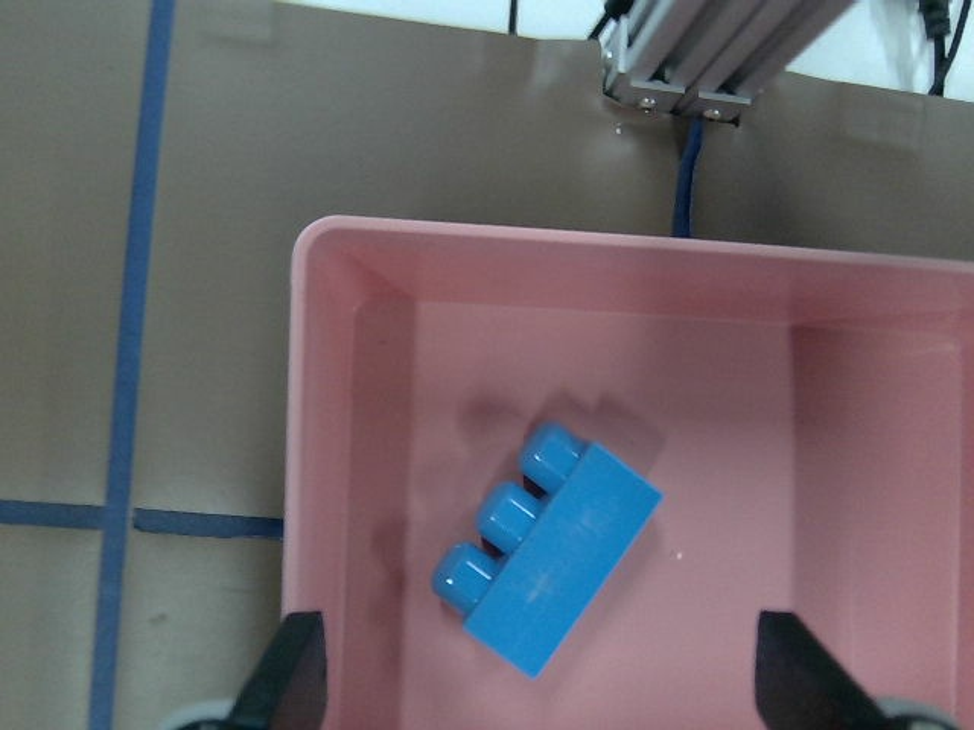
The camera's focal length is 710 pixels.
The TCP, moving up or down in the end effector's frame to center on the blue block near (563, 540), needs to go 2.9 cm down.
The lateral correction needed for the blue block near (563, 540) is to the right.
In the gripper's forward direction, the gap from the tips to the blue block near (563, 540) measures 13.0 cm.
